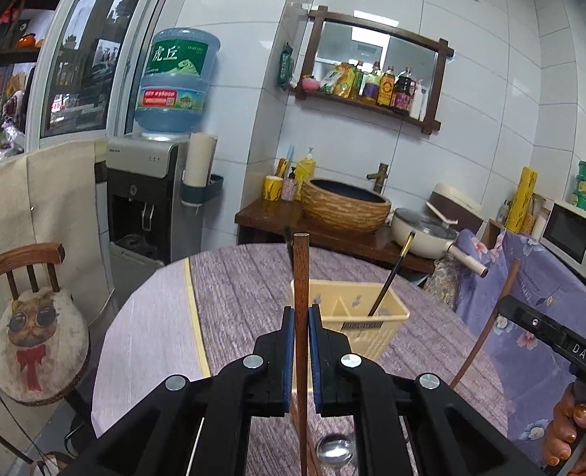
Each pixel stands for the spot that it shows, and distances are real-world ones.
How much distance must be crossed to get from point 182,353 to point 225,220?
745mm

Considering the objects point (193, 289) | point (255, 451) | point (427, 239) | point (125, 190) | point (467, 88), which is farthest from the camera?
point (467, 88)

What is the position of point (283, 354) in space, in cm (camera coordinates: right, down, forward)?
(-0.4, 4.1, 8.3)

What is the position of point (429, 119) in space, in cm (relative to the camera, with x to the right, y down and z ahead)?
(66.3, -59.6, 101.4)

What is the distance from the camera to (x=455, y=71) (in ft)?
3.02

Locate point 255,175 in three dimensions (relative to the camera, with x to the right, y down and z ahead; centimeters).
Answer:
(-16.0, -26.6, 104.8)

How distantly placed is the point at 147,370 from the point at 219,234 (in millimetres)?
802

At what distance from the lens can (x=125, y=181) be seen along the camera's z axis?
2.353 ft

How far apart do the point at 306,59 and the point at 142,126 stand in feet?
2.79

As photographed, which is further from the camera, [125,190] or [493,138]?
[493,138]

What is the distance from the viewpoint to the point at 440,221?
92.8 centimetres

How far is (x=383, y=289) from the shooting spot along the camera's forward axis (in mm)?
327

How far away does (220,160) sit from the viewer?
0.93 meters

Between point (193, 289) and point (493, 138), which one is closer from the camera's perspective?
point (193, 289)

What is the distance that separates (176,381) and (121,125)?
1080mm

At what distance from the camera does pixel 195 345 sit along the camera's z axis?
1.143 ft

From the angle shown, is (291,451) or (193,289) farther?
(193,289)

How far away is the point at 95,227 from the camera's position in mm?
751

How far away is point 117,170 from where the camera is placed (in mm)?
704

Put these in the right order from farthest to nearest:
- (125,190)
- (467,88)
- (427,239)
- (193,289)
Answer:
(467,88), (427,239), (125,190), (193,289)

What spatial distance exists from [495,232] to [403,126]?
2.599 feet

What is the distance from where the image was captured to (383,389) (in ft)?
0.20

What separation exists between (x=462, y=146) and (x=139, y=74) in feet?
5.14
